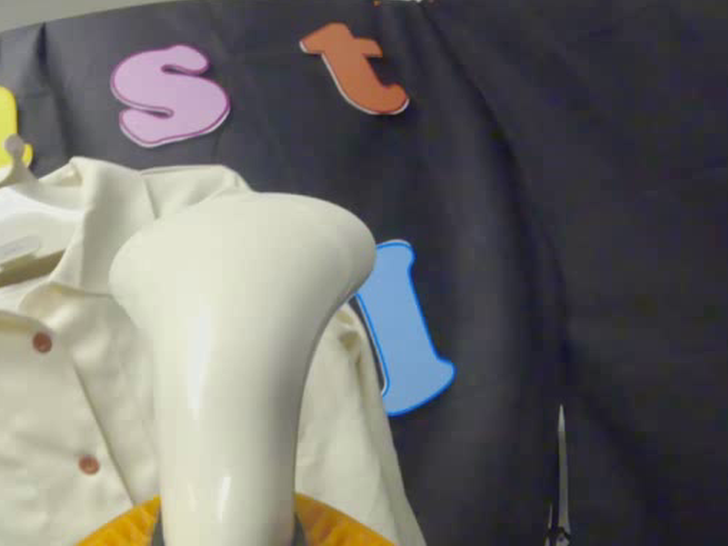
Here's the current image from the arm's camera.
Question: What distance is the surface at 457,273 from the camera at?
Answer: 0.780 m

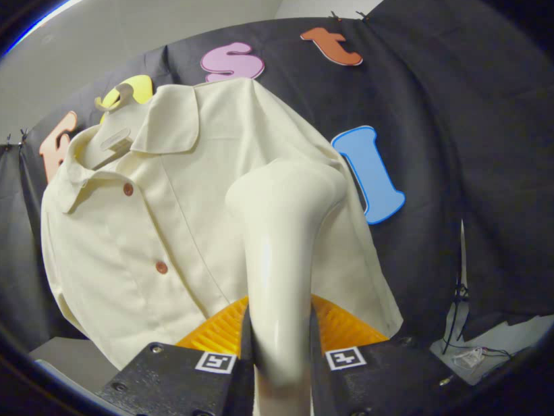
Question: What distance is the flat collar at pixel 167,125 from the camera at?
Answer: 0.201 m

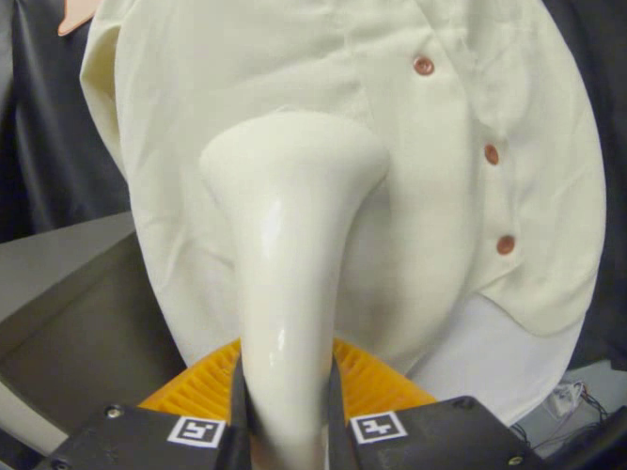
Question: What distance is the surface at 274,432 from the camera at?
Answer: 0.089 m

